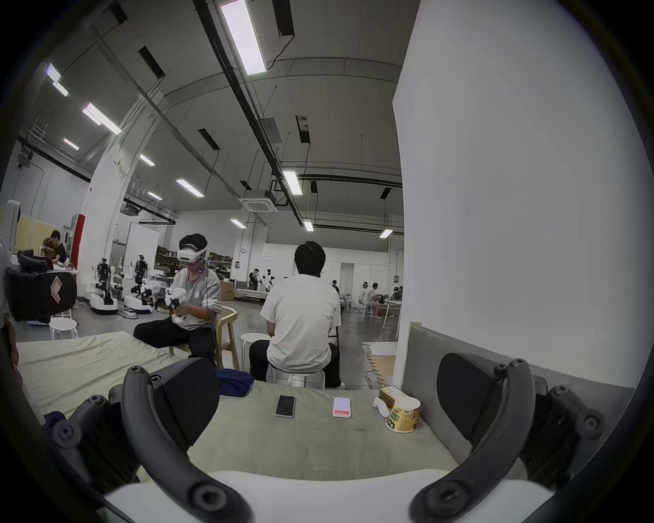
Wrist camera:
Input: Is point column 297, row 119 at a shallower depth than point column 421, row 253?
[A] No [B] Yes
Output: A
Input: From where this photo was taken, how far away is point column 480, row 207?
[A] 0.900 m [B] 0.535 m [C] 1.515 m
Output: B
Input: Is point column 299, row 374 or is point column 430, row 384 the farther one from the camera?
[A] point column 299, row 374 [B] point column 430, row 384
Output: A
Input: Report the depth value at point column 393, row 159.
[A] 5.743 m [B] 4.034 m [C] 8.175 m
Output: A
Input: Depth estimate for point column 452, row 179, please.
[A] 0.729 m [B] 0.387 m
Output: A
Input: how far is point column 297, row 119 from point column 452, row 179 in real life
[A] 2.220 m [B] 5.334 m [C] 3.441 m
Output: B
